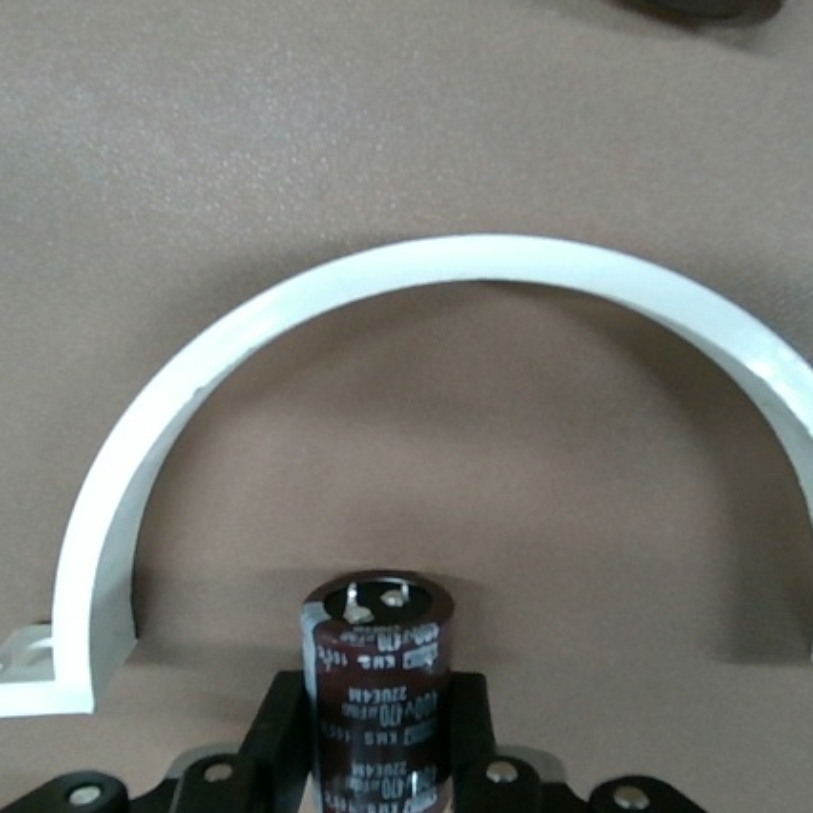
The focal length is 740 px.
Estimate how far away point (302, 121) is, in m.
0.135
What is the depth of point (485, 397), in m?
0.149
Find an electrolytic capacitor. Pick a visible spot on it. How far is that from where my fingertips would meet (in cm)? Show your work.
Where the fingertips would meet: pixel (377, 742), depth ≈ 16.4 cm
Electrolytic capacitor: pixel (375, 693), depth ≈ 13.4 cm
Forward = object depth - fingertip depth = 13.4 - 16.4 = -3.0 cm
Right of the fingertips ≈ 0.1 cm
Down from the fingertips ≈ -2.0 cm
Straight-line distance = √(forward² + right² + down²) = √((-3.0)² + 0.1² + (-2.0)²) = 3.6 cm
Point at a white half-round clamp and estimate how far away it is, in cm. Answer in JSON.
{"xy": [474, 264], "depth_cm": 12.0}
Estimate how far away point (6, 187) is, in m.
0.139
